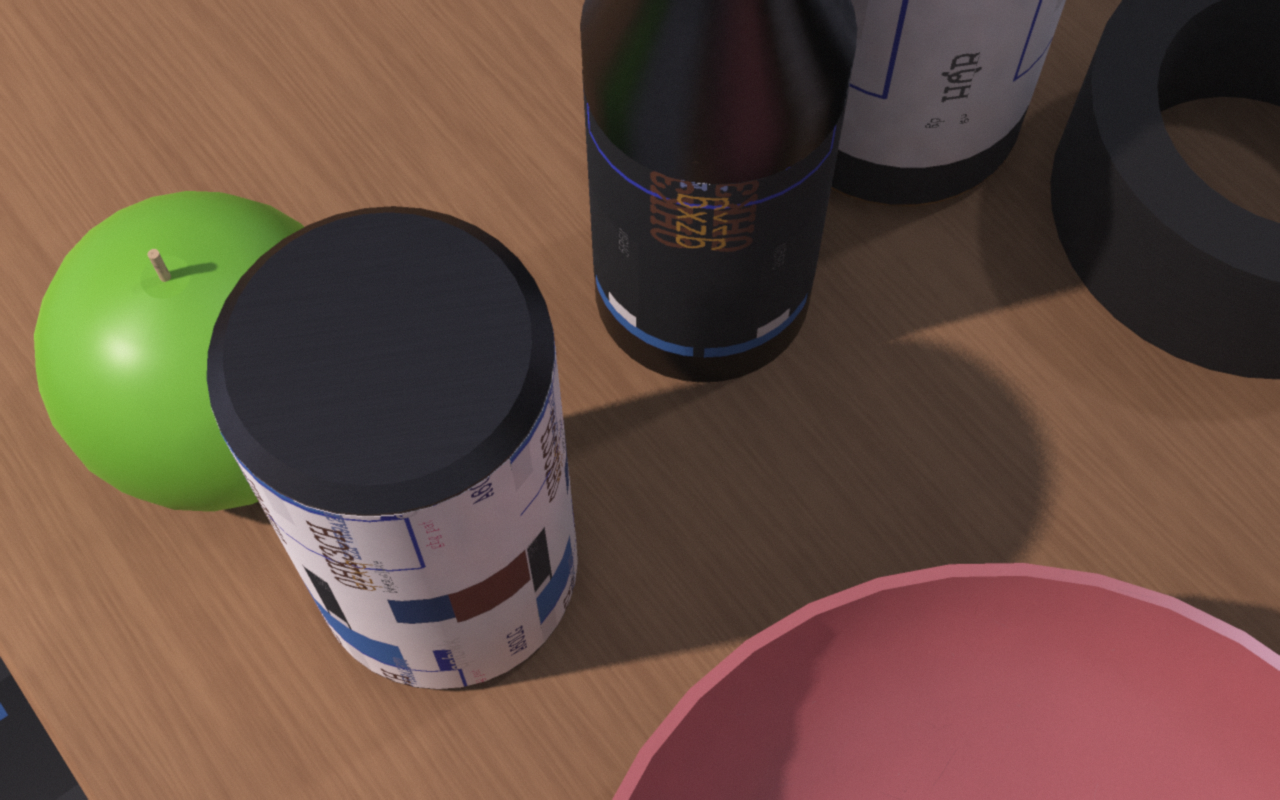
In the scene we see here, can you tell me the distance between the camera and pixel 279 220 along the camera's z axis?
0.392 meters

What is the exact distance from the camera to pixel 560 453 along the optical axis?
1.113 feet

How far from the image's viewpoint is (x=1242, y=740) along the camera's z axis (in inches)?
14.48

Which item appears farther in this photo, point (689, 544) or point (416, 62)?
point (416, 62)

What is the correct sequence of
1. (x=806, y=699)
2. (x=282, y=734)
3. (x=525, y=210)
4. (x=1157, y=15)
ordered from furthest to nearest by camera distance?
(x=525, y=210)
(x=1157, y=15)
(x=282, y=734)
(x=806, y=699)

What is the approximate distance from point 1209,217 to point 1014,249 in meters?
0.064

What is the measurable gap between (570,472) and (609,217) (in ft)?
0.245

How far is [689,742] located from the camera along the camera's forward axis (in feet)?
1.171

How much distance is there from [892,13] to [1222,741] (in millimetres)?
185

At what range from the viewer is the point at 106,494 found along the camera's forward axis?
1.397ft

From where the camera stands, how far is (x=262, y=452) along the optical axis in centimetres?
29.8

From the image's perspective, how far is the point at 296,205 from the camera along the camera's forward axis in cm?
46.5

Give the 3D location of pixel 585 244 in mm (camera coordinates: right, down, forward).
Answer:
(-15, -44, 459)

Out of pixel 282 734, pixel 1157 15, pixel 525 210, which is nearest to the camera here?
pixel 282 734

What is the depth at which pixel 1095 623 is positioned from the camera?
0.370m

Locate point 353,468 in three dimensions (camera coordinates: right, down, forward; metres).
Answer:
(-0.052, 0.012, 0.296)

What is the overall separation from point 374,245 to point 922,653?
15.9cm

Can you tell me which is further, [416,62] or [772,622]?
[416,62]

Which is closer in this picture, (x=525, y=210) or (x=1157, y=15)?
(x=1157, y=15)

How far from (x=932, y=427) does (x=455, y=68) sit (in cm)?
17.7

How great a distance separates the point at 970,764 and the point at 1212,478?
0.347 feet

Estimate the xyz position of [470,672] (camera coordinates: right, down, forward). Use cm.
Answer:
(-4.0, 6.5, 38.9)

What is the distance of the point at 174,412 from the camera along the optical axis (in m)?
0.367
